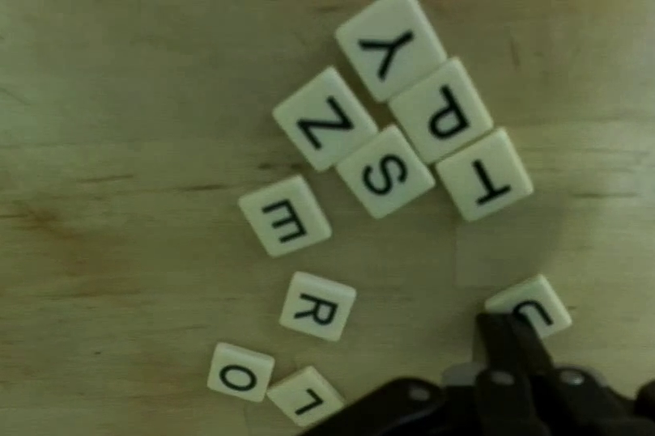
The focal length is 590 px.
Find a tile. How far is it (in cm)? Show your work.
Pixel: (327, 124)
Endpoints: (301, 88), (348, 153)
Apparent span = √((348 - 301)² + (153 - 88)²) = 80 px
Actual span ≈ 1.8 cm
Distance = focal length × actual span / apparent span = 590 × 1.8 / 80 = 13.3 cm
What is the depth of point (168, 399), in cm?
20.3
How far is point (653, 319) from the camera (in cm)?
17.1
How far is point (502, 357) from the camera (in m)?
0.139
